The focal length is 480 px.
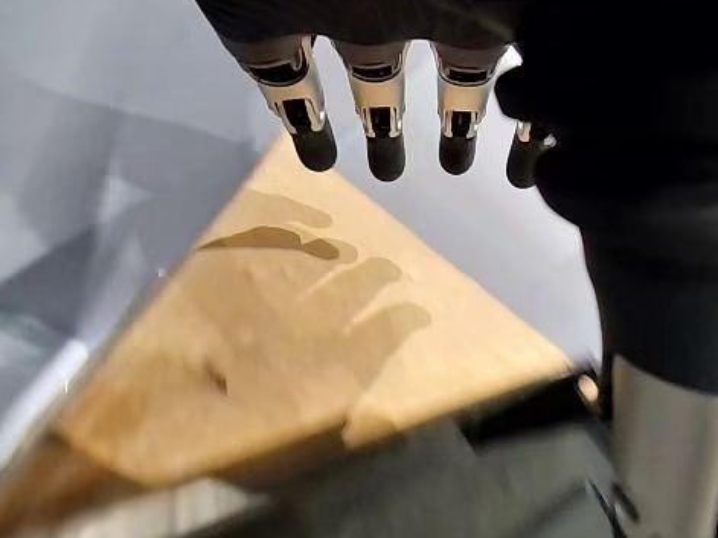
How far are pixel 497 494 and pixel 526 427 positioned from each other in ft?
0.08

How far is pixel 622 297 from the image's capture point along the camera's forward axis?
0.06 metres

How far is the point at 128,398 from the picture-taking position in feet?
0.49

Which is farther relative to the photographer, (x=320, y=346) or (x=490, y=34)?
(x=320, y=346)

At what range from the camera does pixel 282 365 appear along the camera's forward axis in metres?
0.17

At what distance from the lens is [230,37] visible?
96 millimetres

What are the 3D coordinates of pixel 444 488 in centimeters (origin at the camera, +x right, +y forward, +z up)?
(2.9, 15.7, -7.4)

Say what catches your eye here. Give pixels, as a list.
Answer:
- cardboard (313, 342)

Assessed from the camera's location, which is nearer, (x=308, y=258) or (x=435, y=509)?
(x=435, y=509)

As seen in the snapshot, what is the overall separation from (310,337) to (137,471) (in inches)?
2.70

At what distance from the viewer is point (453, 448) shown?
0.540ft

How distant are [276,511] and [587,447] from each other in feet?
0.36

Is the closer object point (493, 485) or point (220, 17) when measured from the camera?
point (220, 17)

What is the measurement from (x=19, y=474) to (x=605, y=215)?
0.15 m

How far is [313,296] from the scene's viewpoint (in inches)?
8.00

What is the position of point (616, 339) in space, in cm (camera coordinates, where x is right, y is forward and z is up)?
(3.8, 6.6, -1.0)

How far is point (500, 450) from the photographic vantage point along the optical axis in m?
0.17

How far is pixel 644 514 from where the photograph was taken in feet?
0.25
